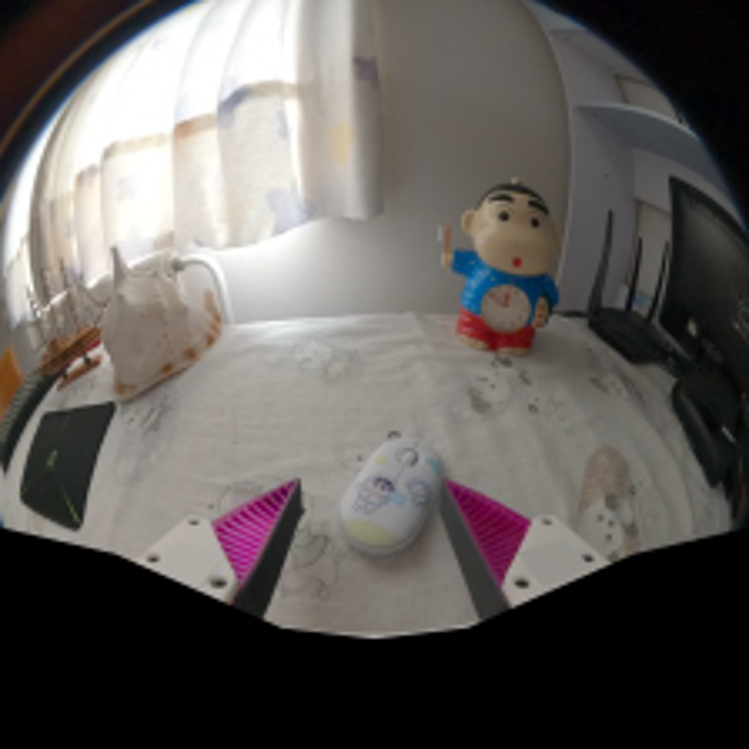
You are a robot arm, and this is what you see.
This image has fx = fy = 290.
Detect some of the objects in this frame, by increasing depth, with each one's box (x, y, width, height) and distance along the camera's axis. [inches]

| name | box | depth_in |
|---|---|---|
| white computer mouse | [338, 438, 103, 117] | 7.5 |
| cartoon boy figurine clock | [441, 181, 117, 173] | 12.5 |

